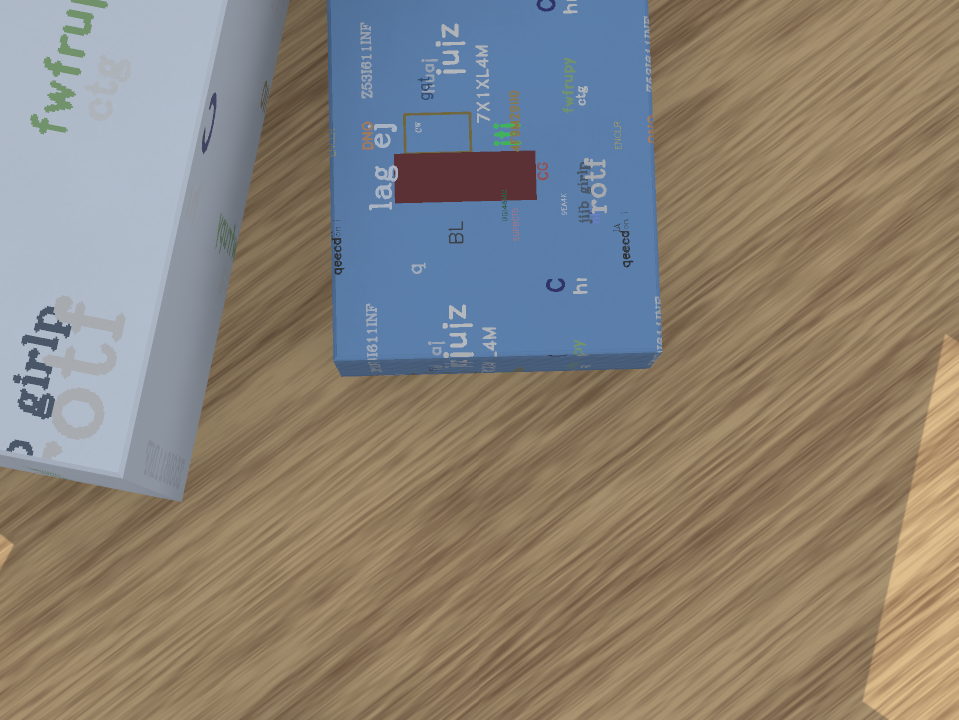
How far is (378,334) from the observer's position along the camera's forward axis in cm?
37.5

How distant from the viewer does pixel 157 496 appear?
39.2 centimetres

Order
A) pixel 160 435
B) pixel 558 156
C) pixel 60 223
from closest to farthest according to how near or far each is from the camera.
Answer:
pixel 60 223, pixel 160 435, pixel 558 156

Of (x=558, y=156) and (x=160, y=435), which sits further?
(x=558, y=156)

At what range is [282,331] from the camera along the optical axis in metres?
0.403

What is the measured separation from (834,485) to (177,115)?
159 mm

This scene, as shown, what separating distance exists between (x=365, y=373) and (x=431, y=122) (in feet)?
0.179

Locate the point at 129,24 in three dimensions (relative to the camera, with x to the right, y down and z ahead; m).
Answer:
(-0.062, -0.060, 0.338)

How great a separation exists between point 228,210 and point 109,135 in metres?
0.053

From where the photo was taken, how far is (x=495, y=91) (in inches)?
15.05

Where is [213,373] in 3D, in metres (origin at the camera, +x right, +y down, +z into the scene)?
(-0.056, 0.003, 0.401)

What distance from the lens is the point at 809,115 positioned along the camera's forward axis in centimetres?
41.0

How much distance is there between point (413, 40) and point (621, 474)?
0.328ft

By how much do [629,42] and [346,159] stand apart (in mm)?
62

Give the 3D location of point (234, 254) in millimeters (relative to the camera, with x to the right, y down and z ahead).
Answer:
(-52, -22, 403)

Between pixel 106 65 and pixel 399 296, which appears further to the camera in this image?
pixel 399 296

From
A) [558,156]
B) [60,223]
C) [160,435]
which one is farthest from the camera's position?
[558,156]

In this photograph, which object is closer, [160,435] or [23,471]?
[160,435]

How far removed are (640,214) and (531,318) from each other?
30mm

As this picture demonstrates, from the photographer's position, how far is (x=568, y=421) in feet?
1.315

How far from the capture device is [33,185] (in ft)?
1.094

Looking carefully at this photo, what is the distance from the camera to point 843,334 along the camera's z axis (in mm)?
404

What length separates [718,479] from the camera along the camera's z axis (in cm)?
40.0
